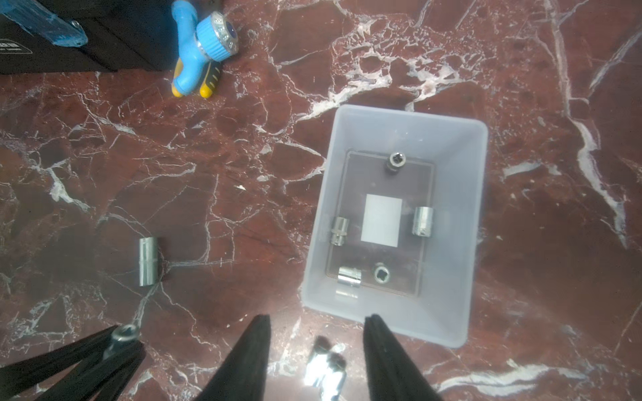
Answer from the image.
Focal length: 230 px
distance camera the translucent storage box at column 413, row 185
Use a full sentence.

The camera sees the translucent storage box at column 413, row 185 at a depth of 23.0 cm.

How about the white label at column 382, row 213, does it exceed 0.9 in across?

yes

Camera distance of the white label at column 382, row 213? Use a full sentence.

The camera is separated from the white label at column 382, row 213 by 23.0 cm.

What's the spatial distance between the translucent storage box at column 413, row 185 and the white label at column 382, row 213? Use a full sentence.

The white label at column 382, row 213 lies at a distance from the translucent storage box at column 413, row 185 of about 4.1 cm.

